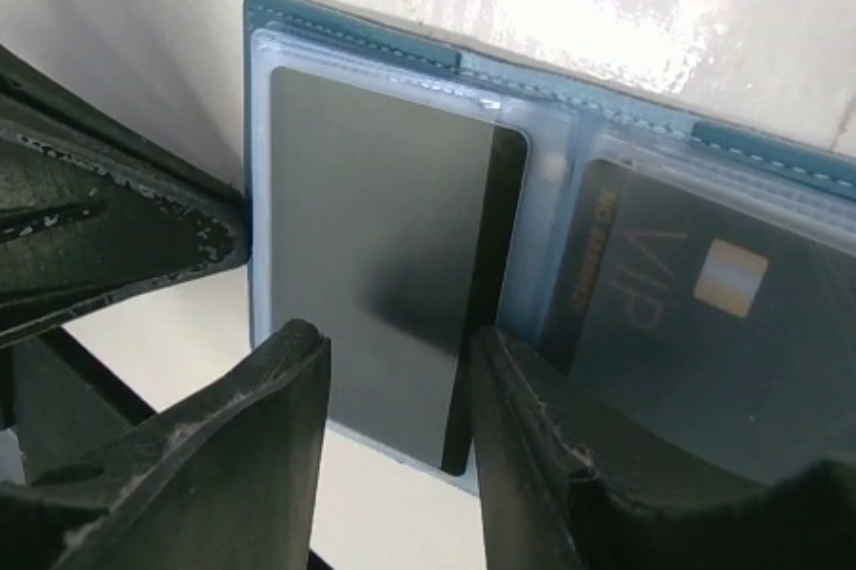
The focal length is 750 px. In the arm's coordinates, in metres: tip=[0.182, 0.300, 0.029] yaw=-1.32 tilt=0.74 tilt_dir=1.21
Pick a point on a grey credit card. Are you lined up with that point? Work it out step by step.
Grey credit card: at (375, 249)
Spot straight below the gripper: (424, 316)
Gap right in the picture ≈ -0.013 m
Gap up in the picture ≈ 0.011 m
Picture right, in the arm's axes = (cos(yaw), sin(yaw)) = (cos(-1.32), sin(-1.32)) = (0.248, -0.969)
Picture up, in the arm's axes = (-sin(yaw), cos(yaw)) = (0.969, 0.248)
Move = gap right · picture right + gap up · picture up = -0.013 · (0.248, -0.969) + 0.011 · (0.969, 0.248) = (0.007, 0.015) m
Goal = tip + move = (0.182, 0.300) + (0.007, 0.015) = (0.189, 0.315) m
Length of the move = √(0.007² + 0.015²) = 0.017 m
Lined up (within 0.02 m)? 0.017 < 0.02, so yes
